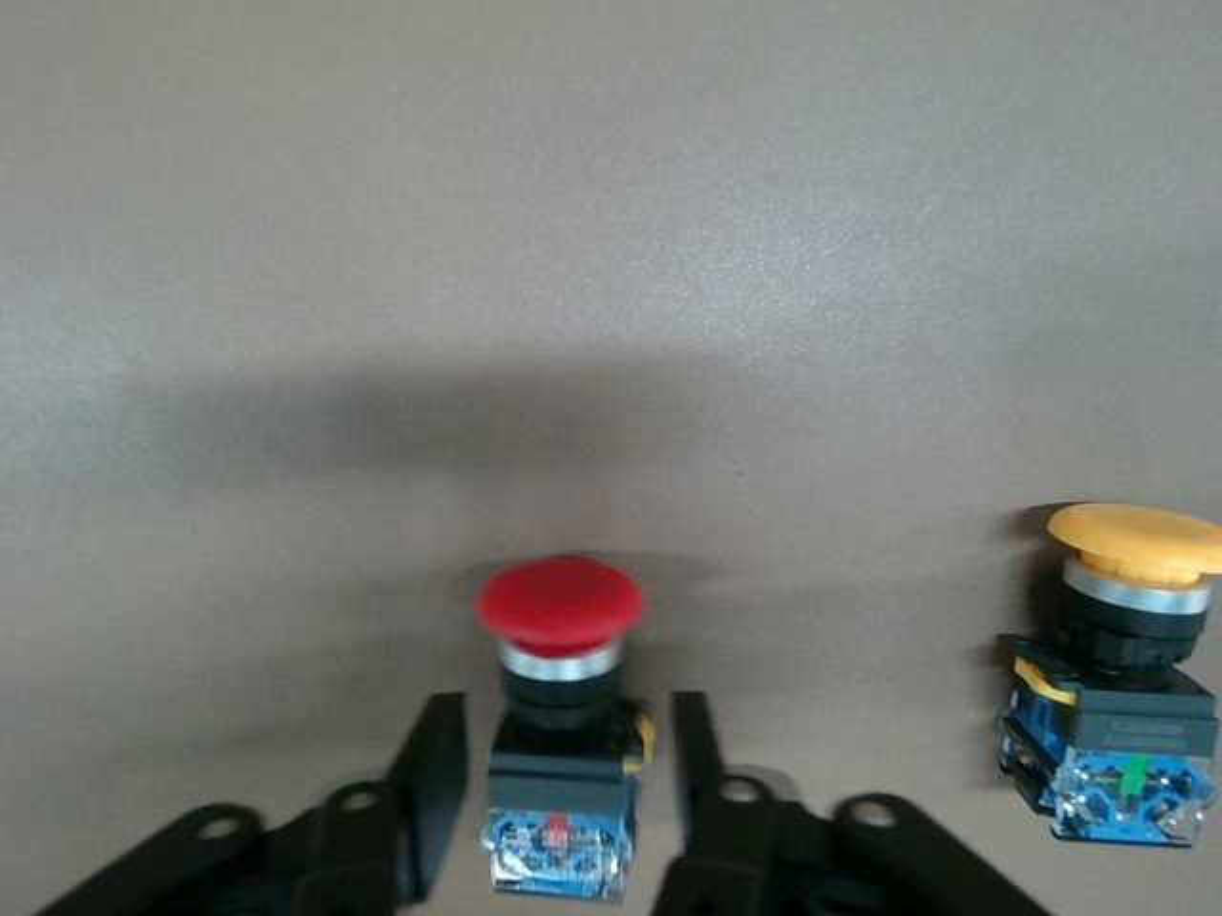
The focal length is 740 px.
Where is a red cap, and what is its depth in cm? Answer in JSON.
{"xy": [562, 605], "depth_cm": 16.3}
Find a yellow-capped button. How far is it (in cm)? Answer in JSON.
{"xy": [1148, 544], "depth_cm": 15.9}
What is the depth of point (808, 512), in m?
0.186
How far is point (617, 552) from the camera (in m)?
0.188
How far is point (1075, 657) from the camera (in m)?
0.175
